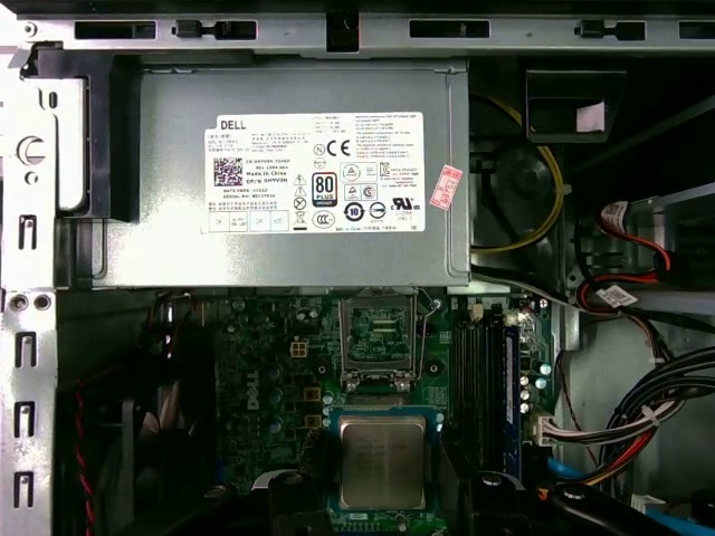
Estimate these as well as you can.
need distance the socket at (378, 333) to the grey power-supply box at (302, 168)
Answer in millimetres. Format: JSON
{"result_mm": 164}
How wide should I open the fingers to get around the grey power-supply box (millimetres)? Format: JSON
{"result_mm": 79}
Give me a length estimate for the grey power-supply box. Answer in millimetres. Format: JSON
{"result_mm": 116}
